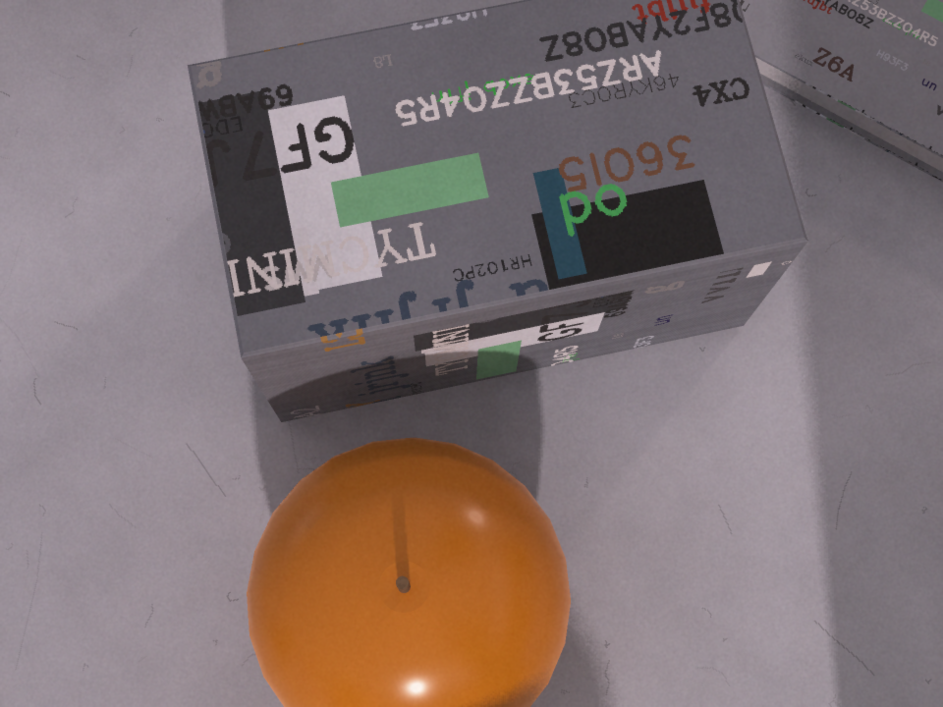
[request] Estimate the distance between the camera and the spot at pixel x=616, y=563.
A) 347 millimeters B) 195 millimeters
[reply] A
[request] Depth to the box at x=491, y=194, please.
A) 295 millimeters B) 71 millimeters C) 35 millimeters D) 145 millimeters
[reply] A
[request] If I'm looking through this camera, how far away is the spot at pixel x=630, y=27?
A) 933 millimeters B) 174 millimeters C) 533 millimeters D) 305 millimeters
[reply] D
